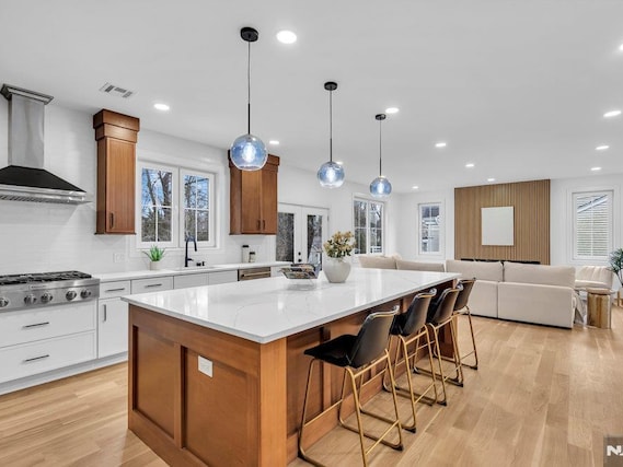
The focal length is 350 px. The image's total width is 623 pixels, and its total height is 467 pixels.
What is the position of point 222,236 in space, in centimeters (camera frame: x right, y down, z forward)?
(-132, 5, 524)

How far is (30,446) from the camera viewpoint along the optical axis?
90.0 inches

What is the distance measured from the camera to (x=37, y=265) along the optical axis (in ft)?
11.7

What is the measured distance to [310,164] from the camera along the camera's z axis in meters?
6.41

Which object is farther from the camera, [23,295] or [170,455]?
[23,295]

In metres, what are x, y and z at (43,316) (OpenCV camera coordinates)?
(-2.38, 0.74, 3.16)

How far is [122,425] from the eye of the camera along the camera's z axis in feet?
8.18

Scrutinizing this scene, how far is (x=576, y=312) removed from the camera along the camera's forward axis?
17.9 feet

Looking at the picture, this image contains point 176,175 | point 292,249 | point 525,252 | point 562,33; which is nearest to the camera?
point 562,33

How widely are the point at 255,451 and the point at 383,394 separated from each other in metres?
1.61

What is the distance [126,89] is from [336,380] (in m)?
3.17

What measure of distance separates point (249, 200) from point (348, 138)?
69.6 inches

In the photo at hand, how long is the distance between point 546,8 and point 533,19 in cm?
11

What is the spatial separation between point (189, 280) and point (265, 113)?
7.06 feet

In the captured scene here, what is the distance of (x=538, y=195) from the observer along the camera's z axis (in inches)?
311

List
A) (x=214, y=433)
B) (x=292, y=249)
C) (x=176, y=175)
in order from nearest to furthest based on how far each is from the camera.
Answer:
(x=214, y=433)
(x=176, y=175)
(x=292, y=249)

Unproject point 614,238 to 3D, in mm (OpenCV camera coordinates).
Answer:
(6412, 115, 7087)

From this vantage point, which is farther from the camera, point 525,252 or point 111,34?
point 525,252

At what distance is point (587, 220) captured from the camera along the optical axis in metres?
7.45

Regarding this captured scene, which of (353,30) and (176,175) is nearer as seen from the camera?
(353,30)

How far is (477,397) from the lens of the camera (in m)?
2.82

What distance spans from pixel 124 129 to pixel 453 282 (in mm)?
4098

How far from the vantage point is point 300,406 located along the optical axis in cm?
214
